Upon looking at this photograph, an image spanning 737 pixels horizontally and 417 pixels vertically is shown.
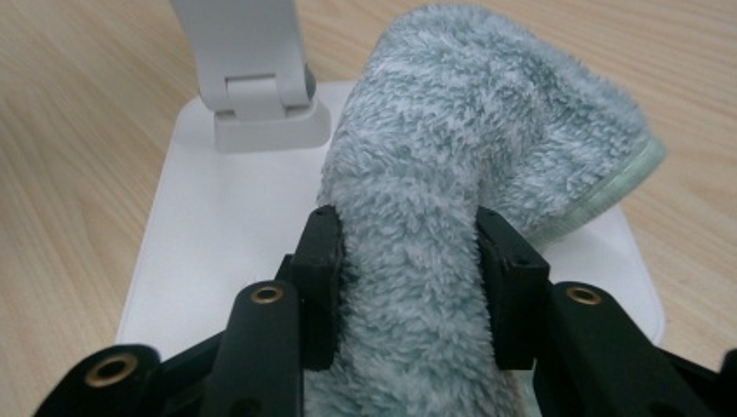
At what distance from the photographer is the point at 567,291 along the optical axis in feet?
0.226

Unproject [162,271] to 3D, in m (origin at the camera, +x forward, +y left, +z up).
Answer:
(0.144, 0.078, -0.024)

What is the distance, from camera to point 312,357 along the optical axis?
0.073 m

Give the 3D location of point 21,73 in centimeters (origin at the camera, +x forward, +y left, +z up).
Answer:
(21.6, 19.9, 7.8)

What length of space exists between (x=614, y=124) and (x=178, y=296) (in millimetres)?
150

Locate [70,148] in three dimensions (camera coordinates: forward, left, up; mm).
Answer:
(182, 144, 30)

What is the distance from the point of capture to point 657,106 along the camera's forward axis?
0.563 ft

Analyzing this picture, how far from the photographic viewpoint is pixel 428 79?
9.5 cm

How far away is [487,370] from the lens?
70 millimetres

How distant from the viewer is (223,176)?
16.6 centimetres

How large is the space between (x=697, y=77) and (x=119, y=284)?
0.892ft

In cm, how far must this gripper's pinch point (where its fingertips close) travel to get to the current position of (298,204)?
5.8

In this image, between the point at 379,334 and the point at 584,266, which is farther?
the point at 584,266

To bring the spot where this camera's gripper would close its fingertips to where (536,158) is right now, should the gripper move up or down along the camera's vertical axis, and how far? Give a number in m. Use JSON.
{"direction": "up", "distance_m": 0.022}

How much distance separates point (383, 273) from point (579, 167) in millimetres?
62

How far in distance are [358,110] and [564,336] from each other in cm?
6.8

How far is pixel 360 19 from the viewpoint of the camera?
22.1 cm

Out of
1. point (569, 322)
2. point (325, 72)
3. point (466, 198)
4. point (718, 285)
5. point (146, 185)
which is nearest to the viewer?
point (569, 322)

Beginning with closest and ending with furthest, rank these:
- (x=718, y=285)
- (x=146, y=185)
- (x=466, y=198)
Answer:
(x=466, y=198)
(x=718, y=285)
(x=146, y=185)

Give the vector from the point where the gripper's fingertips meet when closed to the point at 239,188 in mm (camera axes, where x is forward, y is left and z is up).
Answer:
(50, 64, 17)

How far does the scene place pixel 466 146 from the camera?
0.297ft

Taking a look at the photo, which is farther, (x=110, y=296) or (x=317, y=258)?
(x=110, y=296)

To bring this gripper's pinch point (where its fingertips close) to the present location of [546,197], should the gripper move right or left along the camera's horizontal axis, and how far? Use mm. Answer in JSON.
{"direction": "right", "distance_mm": 39}

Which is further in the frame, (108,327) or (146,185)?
(146,185)

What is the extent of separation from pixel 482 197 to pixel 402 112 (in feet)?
0.098

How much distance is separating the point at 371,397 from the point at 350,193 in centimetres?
4.3

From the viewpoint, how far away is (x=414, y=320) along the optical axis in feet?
0.235
